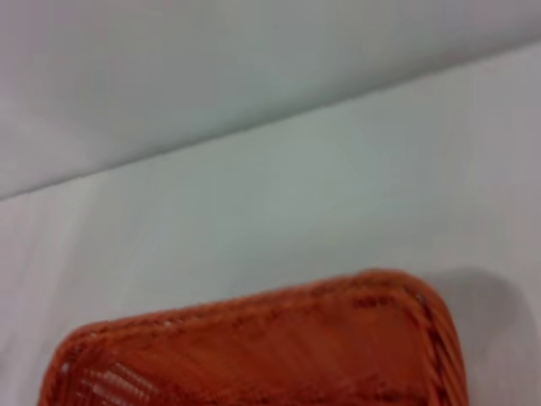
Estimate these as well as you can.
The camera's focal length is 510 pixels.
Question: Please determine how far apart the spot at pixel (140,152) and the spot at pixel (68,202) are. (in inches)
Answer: 5

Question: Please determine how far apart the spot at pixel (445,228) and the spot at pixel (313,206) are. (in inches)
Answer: 4

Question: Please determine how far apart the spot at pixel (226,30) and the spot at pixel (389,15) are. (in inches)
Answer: 5

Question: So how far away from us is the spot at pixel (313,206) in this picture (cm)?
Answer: 41

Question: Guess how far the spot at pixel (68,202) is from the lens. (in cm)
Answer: 61

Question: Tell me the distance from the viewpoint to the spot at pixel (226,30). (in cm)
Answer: 41

